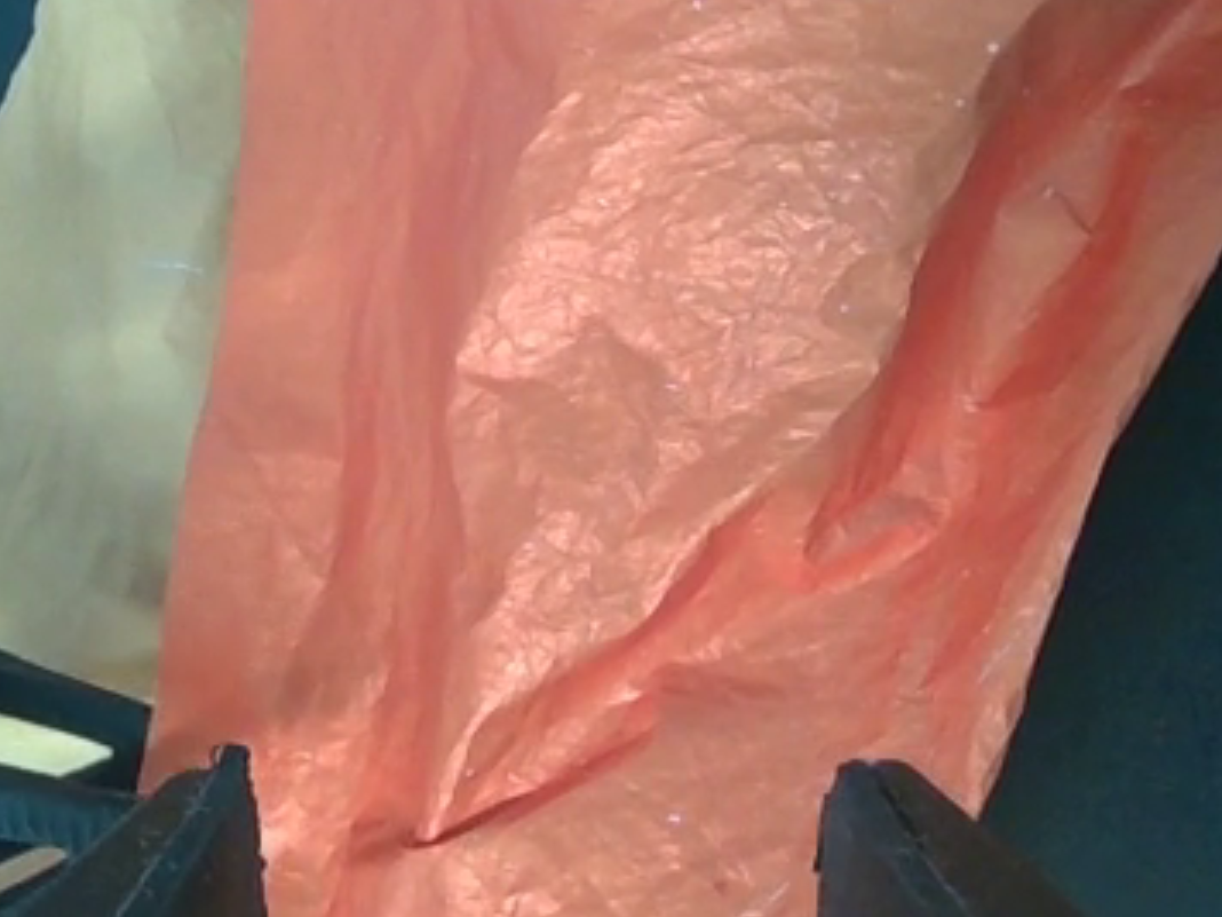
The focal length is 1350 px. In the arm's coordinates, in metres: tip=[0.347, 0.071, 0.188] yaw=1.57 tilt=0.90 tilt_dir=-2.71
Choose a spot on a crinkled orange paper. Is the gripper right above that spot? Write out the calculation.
Crinkled orange paper: pixel (770, 104)
Where the gripper would land: (1001, 829)
Offset right in the picture ≈ -0.009 m
Offset up in the picture ≈ 0.112 m
Picture right, in the arm's axes = (cos(yaw), sin(yaw)) = (cos(1.57), sin(1.57)) = (0.001, 1.000)
Picture up, in the arm's axes = (-sin(yaw), cos(yaw)) = (-1.000, 0.001)
Move = offset right × picture right + offset up × picture up = -0.009 × (0.001, 1.000) + 0.112 × (-1.000, 0.001) = (-0.112, -0.009) m
Target = tip + move = (0.347, 0.071) + (-0.112, -0.009) = (0.235, 0.062) m
Length of the move = √((-0.112)² + (-0.009)²) = 0.112 m
Lined up (within 0.02 m)? 0.112 ≥ 0.02, so no
